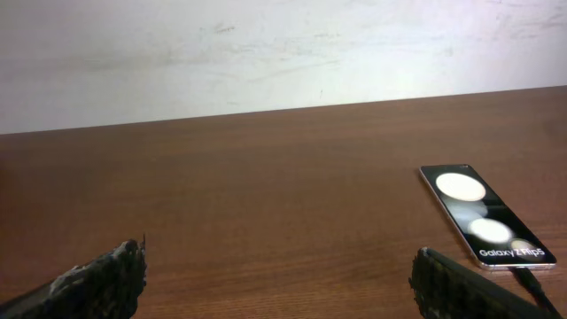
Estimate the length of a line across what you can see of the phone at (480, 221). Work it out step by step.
Actual size ≈ 16.8 cm
Opposite edges: (429, 165), (521, 266)
Size in pixels = √((521 − 429)² + (266 − 165)²) = 137 px
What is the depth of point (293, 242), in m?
0.32
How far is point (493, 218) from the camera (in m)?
0.32
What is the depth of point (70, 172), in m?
0.47
